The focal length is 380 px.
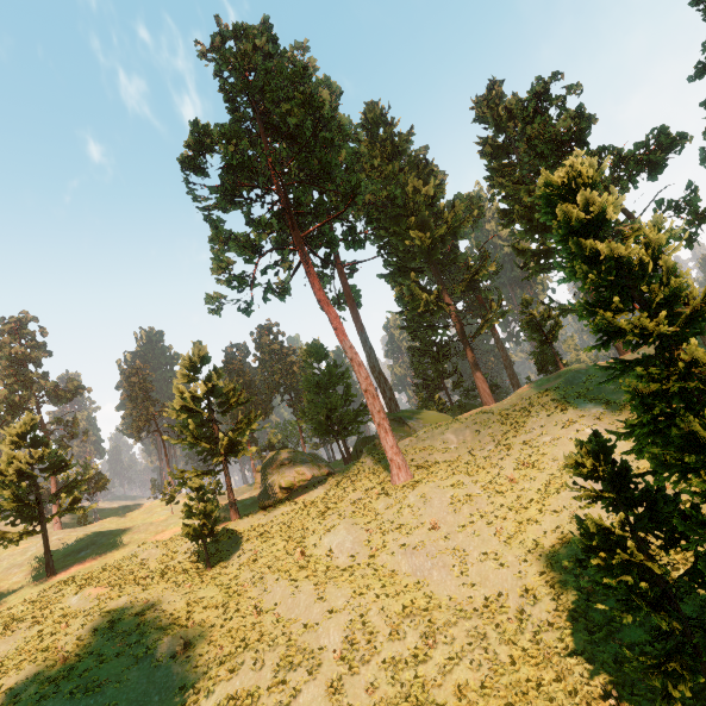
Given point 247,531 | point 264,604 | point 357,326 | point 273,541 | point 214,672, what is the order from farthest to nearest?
point 357,326, point 247,531, point 273,541, point 264,604, point 214,672

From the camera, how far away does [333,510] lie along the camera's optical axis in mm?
28253

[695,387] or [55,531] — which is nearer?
[695,387]

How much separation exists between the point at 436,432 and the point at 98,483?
53305 millimetres

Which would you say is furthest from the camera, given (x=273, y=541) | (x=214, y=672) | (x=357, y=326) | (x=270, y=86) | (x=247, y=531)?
(x=357, y=326)

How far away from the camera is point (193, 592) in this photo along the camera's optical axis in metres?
23.3

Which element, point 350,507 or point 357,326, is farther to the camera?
point 357,326

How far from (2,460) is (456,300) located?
6510 cm

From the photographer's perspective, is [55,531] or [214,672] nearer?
[214,672]

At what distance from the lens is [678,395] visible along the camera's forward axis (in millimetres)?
10452

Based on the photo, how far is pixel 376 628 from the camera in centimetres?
1794

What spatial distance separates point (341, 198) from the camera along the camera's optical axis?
114 feet

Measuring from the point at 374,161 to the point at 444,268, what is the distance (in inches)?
694

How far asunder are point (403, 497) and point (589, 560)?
15.8 metres

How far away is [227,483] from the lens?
3415cm

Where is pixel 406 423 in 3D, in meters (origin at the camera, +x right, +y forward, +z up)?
(6.18, 43.29, -8.08)

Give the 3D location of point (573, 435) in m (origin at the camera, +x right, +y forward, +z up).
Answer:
(15.48, 26.34, -5.79)

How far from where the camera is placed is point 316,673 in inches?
637

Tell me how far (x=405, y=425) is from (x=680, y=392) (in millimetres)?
34067

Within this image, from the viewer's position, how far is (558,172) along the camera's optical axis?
11.4 metres

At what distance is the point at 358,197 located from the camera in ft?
125

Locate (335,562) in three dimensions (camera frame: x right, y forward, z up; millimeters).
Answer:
(-1065, 23035, -12829)

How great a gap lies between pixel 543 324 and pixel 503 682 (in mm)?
33942
